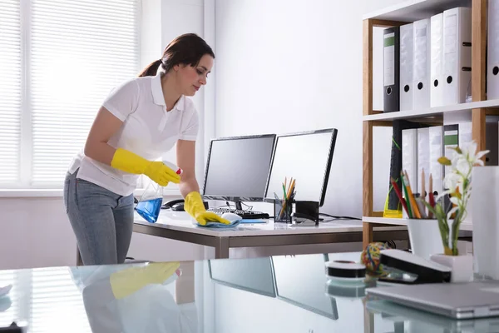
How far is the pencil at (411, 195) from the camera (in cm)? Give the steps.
Opposite edges: (403, 172), (418, 218)
Physical span across the view ≈ 8.6 cm
Apparent span = √((418 − 403)² + (218 − 172)²) = 48 px
Focal length ≈ 630 px
Depth = focal length × physical span ÷ apparent span = 630 × 8.6 ÷ 48 = 112.9 cm
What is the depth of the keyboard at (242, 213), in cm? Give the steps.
Opposite edges: (208, 210), (268, 215)
Physical span across the view ≈ 27.0 cm
Apparent span = √((268 − 208)² + (215 − 210)²) = 60 px
Depth = focal length × physical span ÷ apparent span = 630 × 27.0 ÷ 60 = 283.5 cm
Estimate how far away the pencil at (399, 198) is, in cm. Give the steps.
Opposite edges: (390, 179), (411, 215)
Physical span across the view ≈ 7.3 cm
Apparent span = √((411 − 390)² + (215 − 179)²) = 42 px
Depth = focal length × physical span ÷ apparent span = 630 × 7.3 ÷ 42 = 109.5 cm
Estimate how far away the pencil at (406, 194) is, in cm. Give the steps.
Opposite edges: (403, 170), (410, 218)
Physical span across the view ≈ 8.4 cm
Apparent span = √((410 − 403)² + (218 − 170)²) = 49 px
Depth = focal length × physical span ÷ apparent span = 630 × 8.4 ÷ 49 = 108.0 cm
